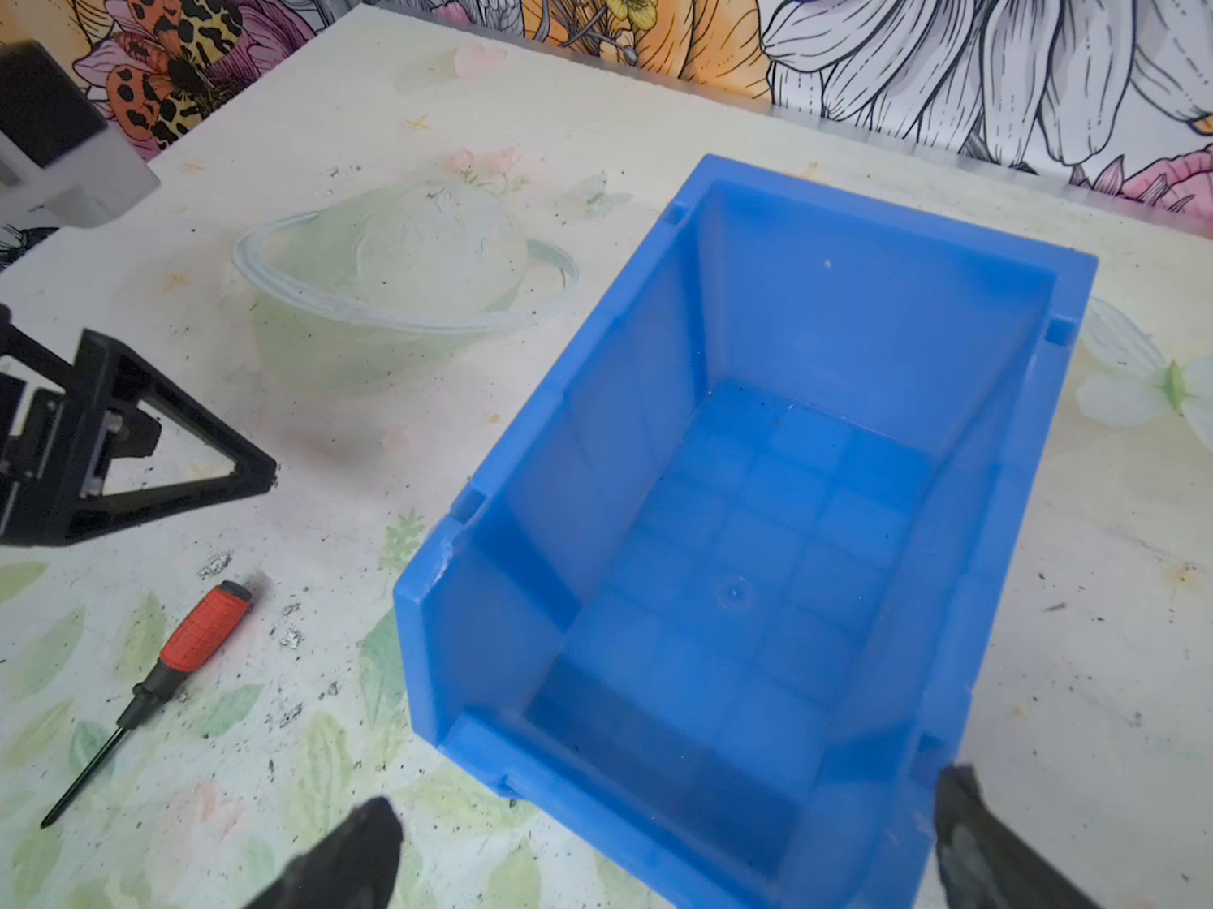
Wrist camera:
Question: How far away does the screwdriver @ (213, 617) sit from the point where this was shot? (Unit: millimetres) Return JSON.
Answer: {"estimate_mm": 271}

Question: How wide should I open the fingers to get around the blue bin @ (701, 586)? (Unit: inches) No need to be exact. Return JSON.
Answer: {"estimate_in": 6}

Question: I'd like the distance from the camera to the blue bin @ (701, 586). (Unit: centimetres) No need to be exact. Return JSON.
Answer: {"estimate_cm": 27}

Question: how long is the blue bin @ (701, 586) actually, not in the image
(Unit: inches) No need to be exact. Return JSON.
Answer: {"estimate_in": 9}

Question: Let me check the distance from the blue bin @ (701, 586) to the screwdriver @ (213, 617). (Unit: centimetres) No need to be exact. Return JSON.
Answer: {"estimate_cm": 24}

